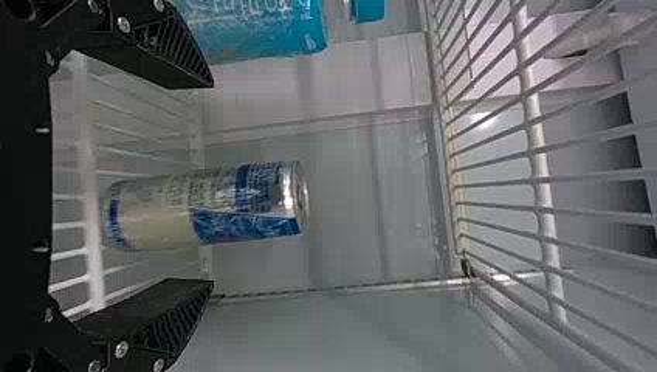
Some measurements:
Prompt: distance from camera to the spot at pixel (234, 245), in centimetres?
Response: Approximately 38.5 centimetres.

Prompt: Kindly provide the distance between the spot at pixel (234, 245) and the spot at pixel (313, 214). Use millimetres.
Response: My estimate is 97 millimetres.

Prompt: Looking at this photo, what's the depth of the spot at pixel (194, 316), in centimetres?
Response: Around 15.3 centimetres.

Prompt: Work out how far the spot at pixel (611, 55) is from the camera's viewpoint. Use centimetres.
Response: Roughly 35.3 centimetres from the viewpoint.

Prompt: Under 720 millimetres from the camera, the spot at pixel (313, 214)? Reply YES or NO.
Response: YES.

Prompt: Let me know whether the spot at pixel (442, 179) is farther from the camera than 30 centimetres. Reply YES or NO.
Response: YES.

